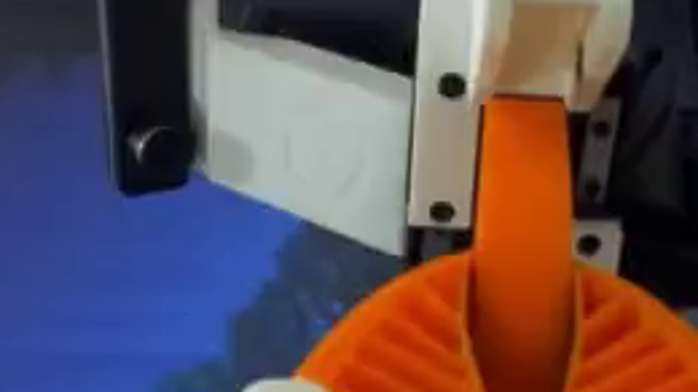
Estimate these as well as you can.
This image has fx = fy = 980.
Q1. Please report the distance between the lens and the spot at x=452, y=202.
A) 1.12 m B) 0.58 m C) 0.15 m D) 0.30 m
A1. D)

Q2. Please tell me the depth of the holder located at x=524, y=30 as seen from the camera.
A) 0.11 m B) 0.05 m C) 0.23 m
A2. C)

Q3. What is the distance between the camera and the wedge located at x=524, y=218?
A) 0.26 m B) 0.17 m
A3. B)

Q4. Given the spot at x=44, y=326 and the spot at x=495, y=363, return the one farther from the camera.
A) the spot at x=44, y=326 B) the spot at x=495, y=363
A4. A)

